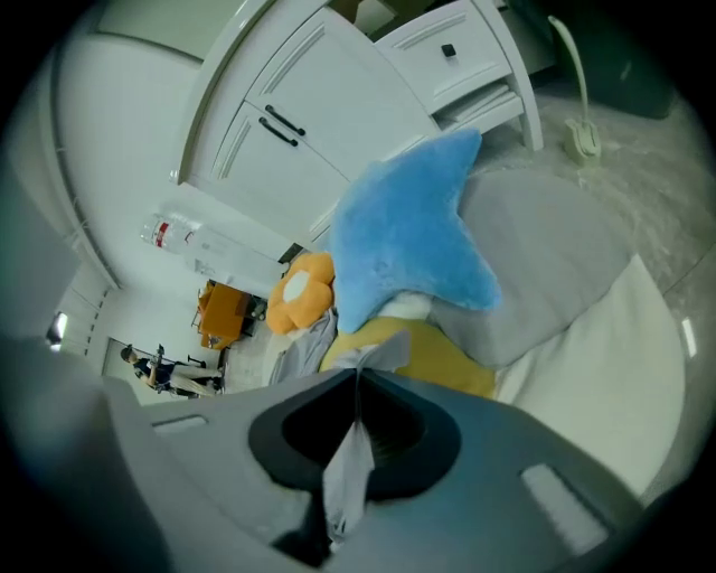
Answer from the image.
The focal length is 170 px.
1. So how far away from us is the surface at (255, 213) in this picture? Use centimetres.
About 50.8 cm from the camera.
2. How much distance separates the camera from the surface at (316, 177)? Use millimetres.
It's about 429 mm away.
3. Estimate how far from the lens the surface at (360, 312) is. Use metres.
It's about 0.278 m away.
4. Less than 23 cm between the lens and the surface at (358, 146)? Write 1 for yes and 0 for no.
0
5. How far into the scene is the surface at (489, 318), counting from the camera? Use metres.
I'd estimate 0.179 m.
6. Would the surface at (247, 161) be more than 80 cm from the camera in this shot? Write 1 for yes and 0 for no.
0
